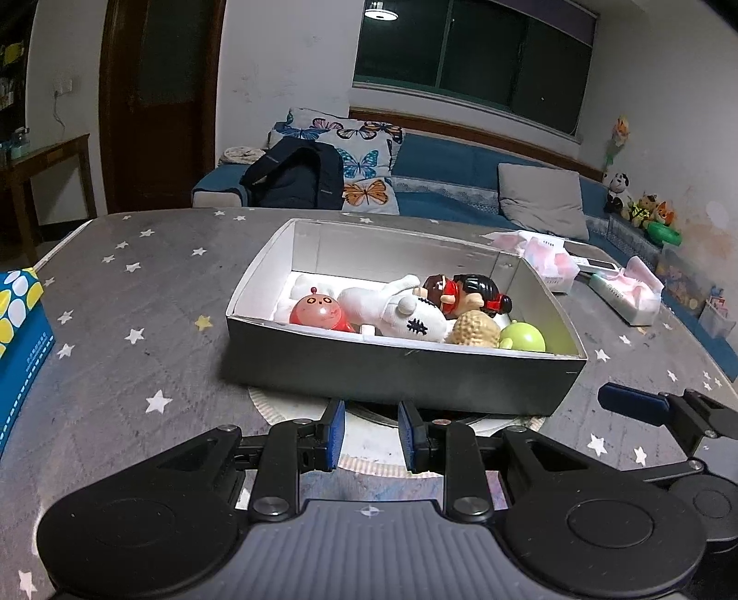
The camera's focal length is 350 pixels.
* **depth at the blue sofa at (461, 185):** 1.892 m
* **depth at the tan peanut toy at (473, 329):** 0.275 m
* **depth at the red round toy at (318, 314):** 0.278 m
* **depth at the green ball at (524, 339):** 0.288 m
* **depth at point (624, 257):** 1.759 m
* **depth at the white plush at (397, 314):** 0.303 m
